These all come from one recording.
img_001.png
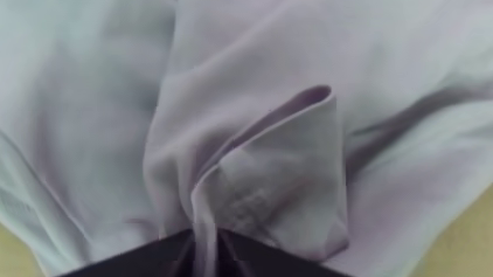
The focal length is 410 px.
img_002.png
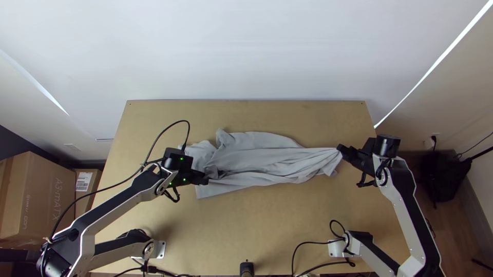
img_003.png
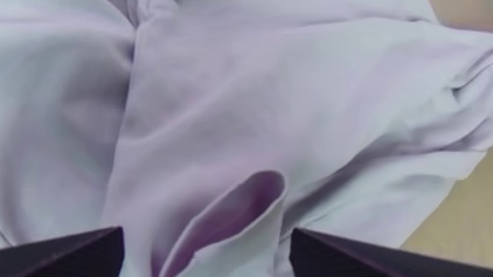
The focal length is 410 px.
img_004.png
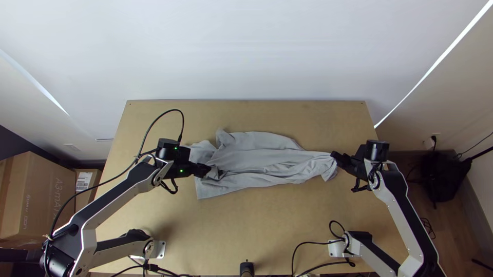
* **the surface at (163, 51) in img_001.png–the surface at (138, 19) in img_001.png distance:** 2 cm
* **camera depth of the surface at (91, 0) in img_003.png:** 18 cm
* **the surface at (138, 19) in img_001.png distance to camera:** 17 cm
